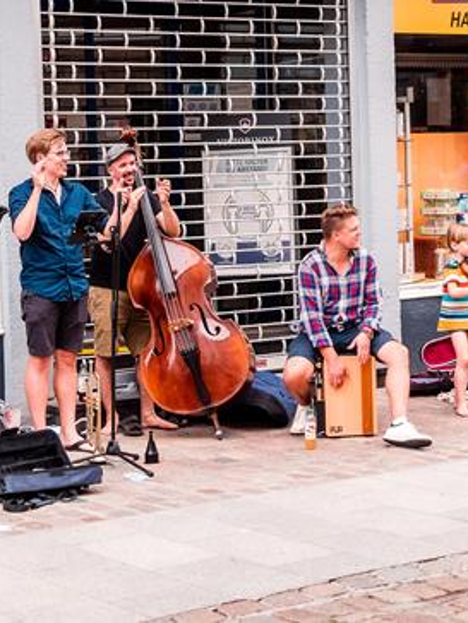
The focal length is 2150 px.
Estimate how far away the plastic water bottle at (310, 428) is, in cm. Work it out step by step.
Opposite edges: (310, 407), (310, 450)
Physical size ≈ 25.3 cm
Size in pixels = 450 - 407 = 43 px
Distance from the camera = focal length · physical size / size in pixels = 2150 · 25.3 / 43 = 1265.0 cm
